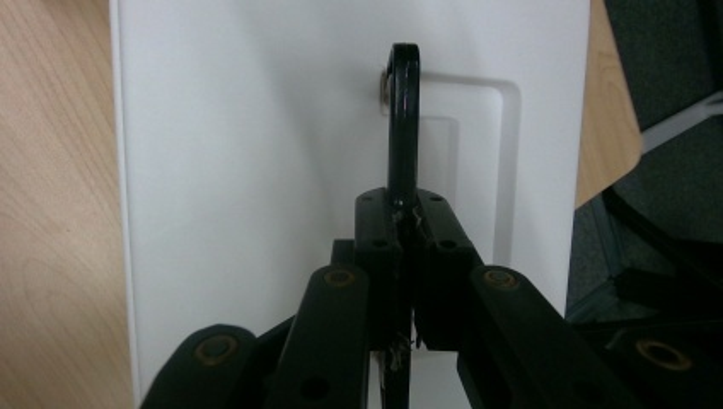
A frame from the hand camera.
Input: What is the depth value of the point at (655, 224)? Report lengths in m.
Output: It's 1.294m away.
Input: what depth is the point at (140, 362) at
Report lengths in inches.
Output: About 8.1in from the camera.
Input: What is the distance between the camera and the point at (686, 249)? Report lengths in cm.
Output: Somewhere near 114.0cm.
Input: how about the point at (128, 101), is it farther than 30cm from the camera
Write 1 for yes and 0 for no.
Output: 0
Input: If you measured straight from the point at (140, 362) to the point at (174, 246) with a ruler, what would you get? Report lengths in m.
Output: Roughly 0.069m in a straight line.
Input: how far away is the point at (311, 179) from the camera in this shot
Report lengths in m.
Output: Close to 0.226m.
